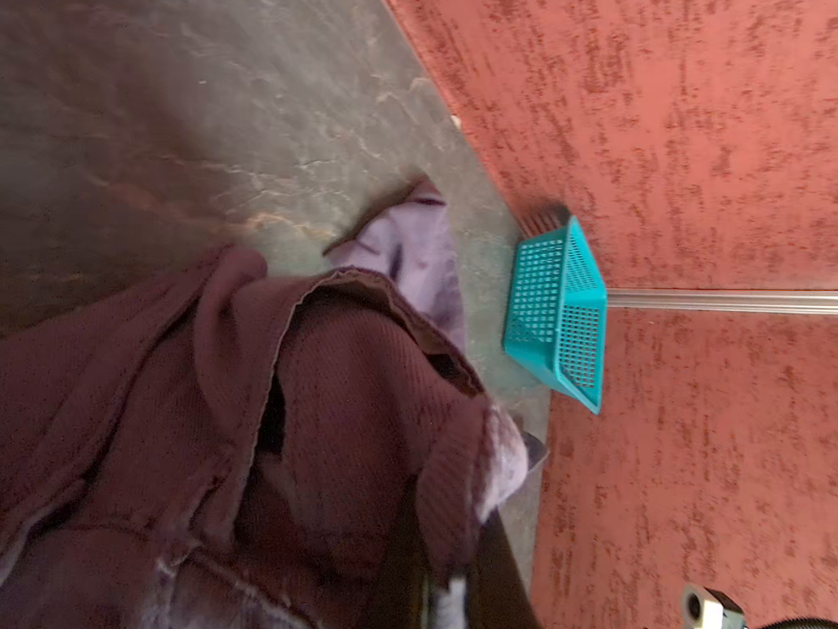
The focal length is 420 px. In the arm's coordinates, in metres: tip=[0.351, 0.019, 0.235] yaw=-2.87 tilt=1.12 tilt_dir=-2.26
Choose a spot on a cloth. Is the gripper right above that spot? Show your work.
Cloth: at (80, 481)
Where the gripper would land: (111, 398)
Error right in the image ≈ -0.011 m
Error up in the image ≈ -0.027 m
Image right, in the arm's axes = (cos(yaw), sin(yaw)) = (cos(-2.87), sin(-2.87)) = (-0.963, -0.268)
Image up, in the arm's axes = (-sin(yaw), cos(yaw)) = (0.268, -0.963)
Move = error right · image right + error up · image up = -0.011 · (-0.963, -0.268) + (-0.027) · (0.268, -0.963) = (0.003, 0.029) m
Goal = tip + move = (0.351, 0.019) + (0.003, 0.029) = (0.354, 0.048) m
Length of the move = √(0.003² + 0.029²) = 0.029 m
Lined up (within 0.02 m)? 0.029 ≥ 0.02, so no
